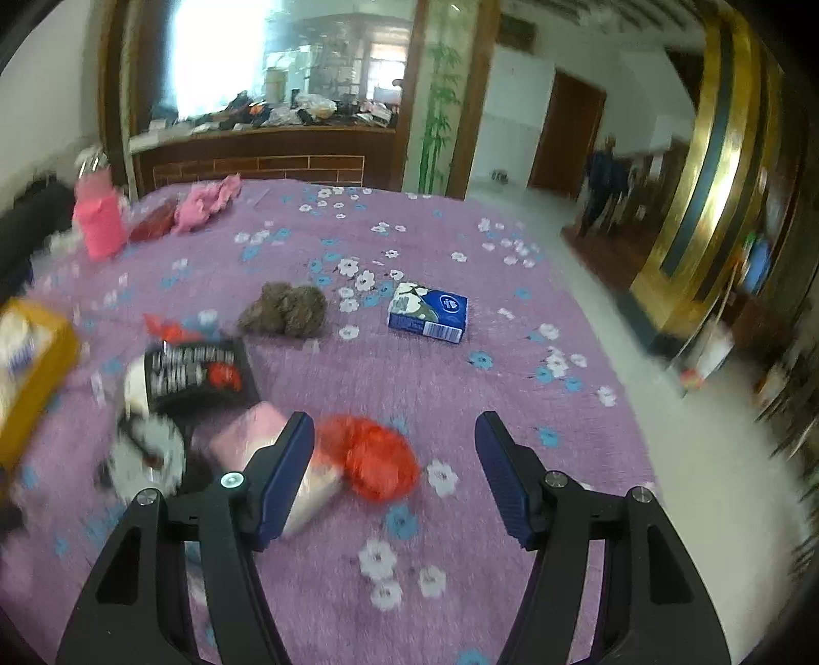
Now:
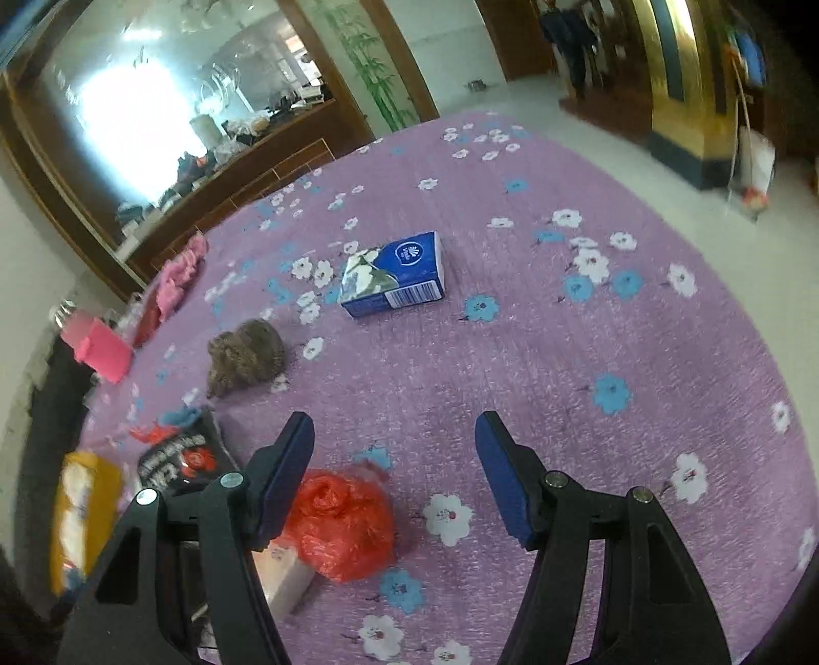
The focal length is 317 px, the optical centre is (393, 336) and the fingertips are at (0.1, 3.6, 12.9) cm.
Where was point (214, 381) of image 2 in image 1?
[256, 317]
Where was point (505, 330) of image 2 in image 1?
[494, 379]
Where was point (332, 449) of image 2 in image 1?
[359, 409]
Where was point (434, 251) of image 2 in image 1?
[465, 311]
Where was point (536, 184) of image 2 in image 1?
[536, 299]
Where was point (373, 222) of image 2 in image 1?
[411, 263]
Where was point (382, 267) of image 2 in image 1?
[429, 304]
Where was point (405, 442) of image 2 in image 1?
[418, 421]
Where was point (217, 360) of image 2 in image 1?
[269, 301]
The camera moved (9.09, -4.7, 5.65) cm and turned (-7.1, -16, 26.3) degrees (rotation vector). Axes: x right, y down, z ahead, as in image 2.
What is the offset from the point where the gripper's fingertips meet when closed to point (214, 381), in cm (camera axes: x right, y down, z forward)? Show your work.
In image 1: (256, 317)
Lens distortion: too large to triangulate
Depth by eye ≈ 21.8 cm
Right of the camera ≈ -13.9 cm
Down from the camera ≈ 3.5 cm
From the fingertips = (right, down, depth) - fingertips = (-13.9, 3.5, 21.8) - (0.1, 3.6, 12.9) = (-14.0, -0.1, 8.9) cm
Would the fingertips close on that exact spot? no
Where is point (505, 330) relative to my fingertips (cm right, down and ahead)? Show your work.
In image 1: (494, 379)
Lens distortion: small
Without the rotation = (494, 379) rotated by (7.1, 16, -26.3) degrees = (602, 266)
Parallax in x = 602 - 505 = 97 px
Pixels from centre = 602 - 393 = 209 px
Depth = (focal length * move right - pixels from centre * move ahead) / parallax = (317 * 9.09 - 209 * 5.65) / 97 = (2881.53 - 1180.85) / 97 = 1700.68 / 97 = 17.5 cm
Right of the camera ≈ 6.5 cm
Down from the camera ≈ -0.4 cm
From the fingertips = (right, down, depth) - fingertips = (6.5, -0.4, 17.5) - (0.1, 3.6, 12.9) = (6.4, -4.0, 4.6) cm
Would the fingertips close on that exact spot? no
